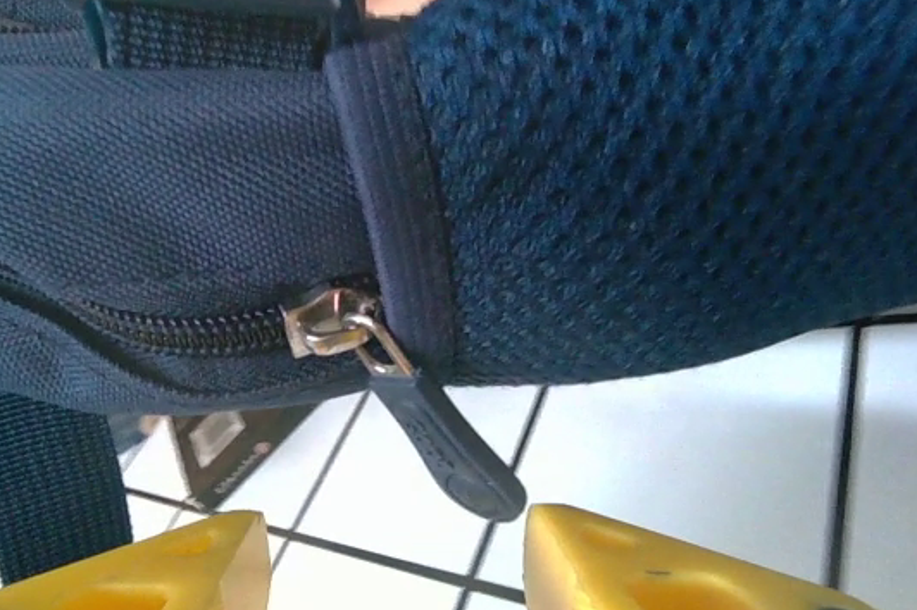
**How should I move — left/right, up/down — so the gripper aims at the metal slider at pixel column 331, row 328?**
0.8 cm left and 3.2 cm up, then it's aligned.

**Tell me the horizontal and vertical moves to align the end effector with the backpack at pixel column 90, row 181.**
Jog 3.5 cm left and 5.0 cm up.

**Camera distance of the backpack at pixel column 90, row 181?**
7.5 cm, roughly.

